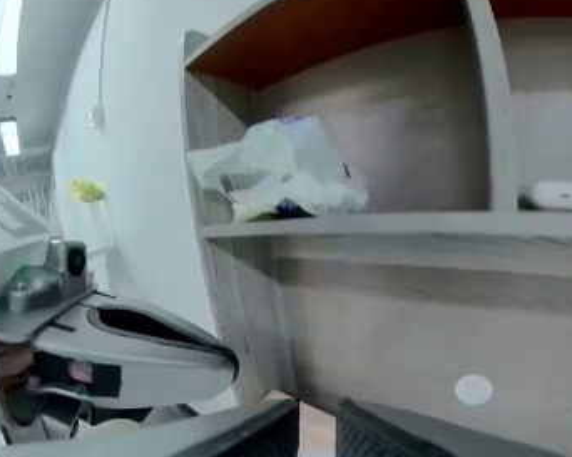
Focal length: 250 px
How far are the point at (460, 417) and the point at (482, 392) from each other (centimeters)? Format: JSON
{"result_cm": 5.6}
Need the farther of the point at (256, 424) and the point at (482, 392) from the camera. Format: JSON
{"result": "point at (482, 392)"}
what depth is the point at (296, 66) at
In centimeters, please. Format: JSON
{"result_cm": 32.9}
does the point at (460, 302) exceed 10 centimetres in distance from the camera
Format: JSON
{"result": true}
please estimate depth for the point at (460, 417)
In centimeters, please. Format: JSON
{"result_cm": 23.1}
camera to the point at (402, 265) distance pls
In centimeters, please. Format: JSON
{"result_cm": 27.9}
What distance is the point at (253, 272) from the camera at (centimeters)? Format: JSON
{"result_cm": 37.5}
